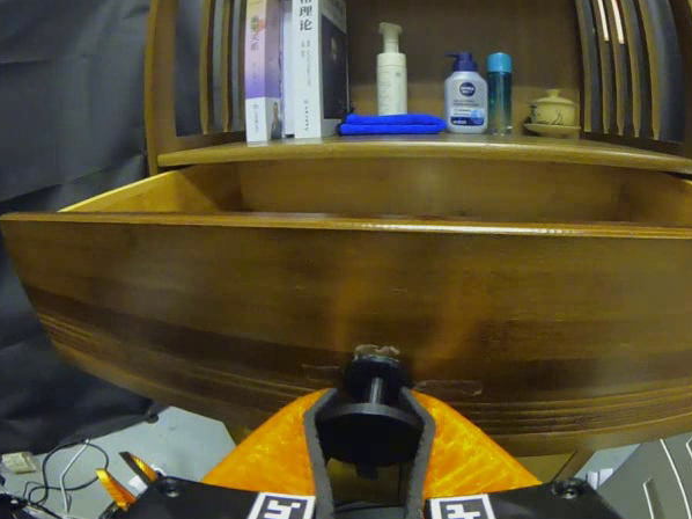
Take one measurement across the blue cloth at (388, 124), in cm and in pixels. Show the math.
Real size ≈ 13.6 cm
Edges: (340, 124), (446, 124)
Size in pixels = 446 - 340 = 106 px
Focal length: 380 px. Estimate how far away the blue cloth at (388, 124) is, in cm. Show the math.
Depth = focal length × real size / size in pixels = 380 × 13.6 / 106 = 48.8 cm
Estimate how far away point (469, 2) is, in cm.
51.6
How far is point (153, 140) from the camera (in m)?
0.333
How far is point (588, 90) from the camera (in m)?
0.514
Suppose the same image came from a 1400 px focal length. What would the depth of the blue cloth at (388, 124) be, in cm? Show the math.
Depth = focal length × real size / size in pixels = 1400 × 13.6 / 106 = 179.6 cm
